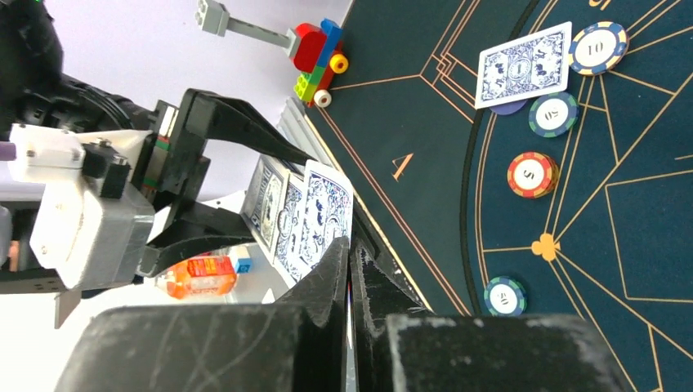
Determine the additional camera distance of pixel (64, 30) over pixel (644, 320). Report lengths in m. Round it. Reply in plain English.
The depth gap between pixel (644, 320) and the farther pixel (64, 30) is 0.22 metres.
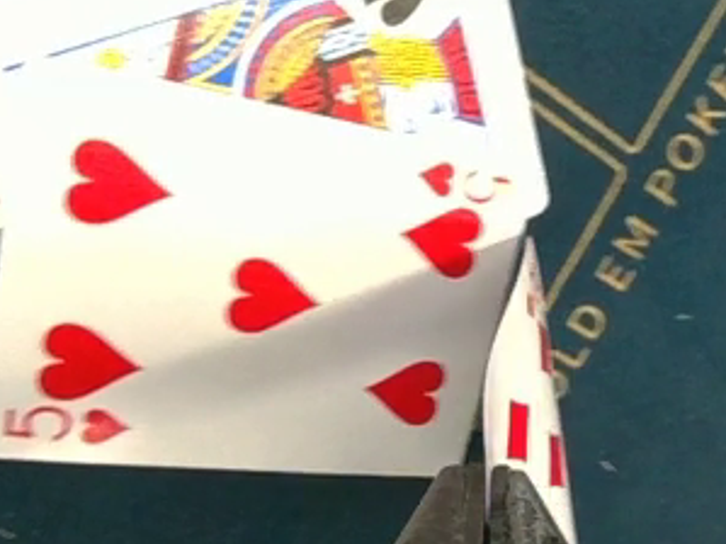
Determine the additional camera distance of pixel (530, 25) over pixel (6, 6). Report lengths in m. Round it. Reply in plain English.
The depth gap between pixel (6, 6) and the farther pixel (530, 25) is 0.03 metres.
